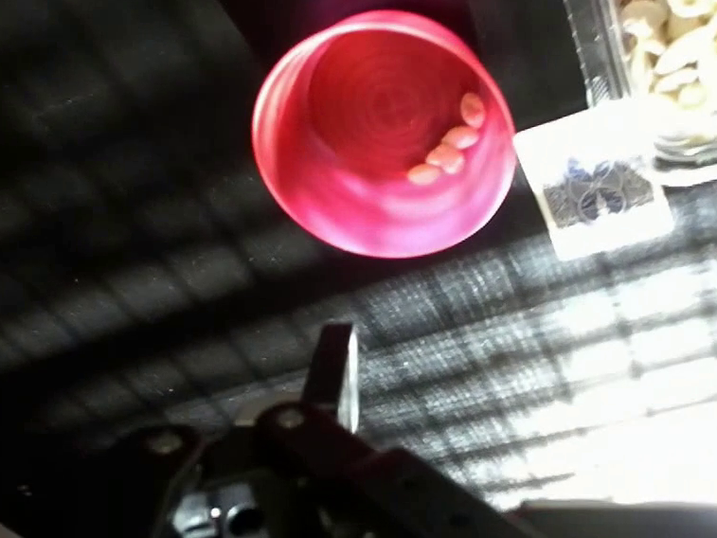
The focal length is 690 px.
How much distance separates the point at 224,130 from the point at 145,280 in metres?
0.139

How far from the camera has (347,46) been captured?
34.0 cm

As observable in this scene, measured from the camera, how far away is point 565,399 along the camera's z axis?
1.613 feet

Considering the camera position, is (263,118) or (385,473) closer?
(385,473)

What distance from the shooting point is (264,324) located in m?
0.483

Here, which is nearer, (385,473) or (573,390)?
(385,473)

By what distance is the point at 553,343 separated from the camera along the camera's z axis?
455 mm

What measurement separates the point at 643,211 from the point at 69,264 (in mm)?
361

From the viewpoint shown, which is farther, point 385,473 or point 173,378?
point 173,378

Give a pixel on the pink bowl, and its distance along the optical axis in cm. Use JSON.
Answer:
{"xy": [373, 109], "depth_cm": 36.1}

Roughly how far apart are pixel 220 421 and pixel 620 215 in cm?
35.3

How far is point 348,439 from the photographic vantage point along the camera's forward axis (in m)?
0.109

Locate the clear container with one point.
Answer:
(588, 14)

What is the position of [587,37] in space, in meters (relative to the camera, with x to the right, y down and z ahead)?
(0.091, -0.092, 0.269)

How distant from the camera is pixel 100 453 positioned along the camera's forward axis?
2.043 feet

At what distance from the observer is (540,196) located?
1.246ft

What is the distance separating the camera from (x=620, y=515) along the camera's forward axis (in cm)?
9.2

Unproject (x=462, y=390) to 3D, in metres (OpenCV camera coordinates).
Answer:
(0.076, 0.088, 0.500)

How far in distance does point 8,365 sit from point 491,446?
14.82 inches
